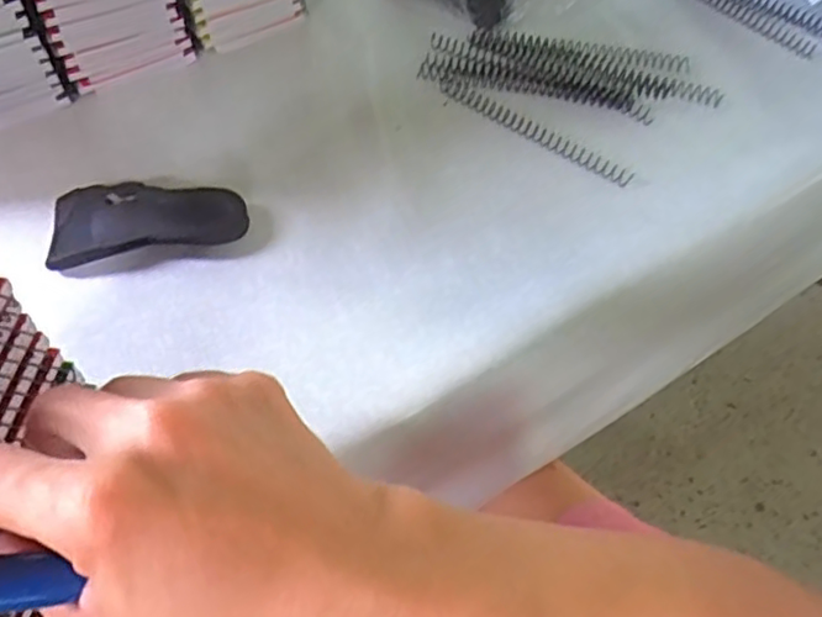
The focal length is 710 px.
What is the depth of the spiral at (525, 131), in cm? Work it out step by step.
Edges: (439, 81), (630, 182)
True size ≈ 15.8 cm
Size in the image = √((630 − 439)² + (182 − 81)²) = 216 px
Depth = focal length × true size / size in the image = 710 × 15.8 / 216 = 51.9 cm
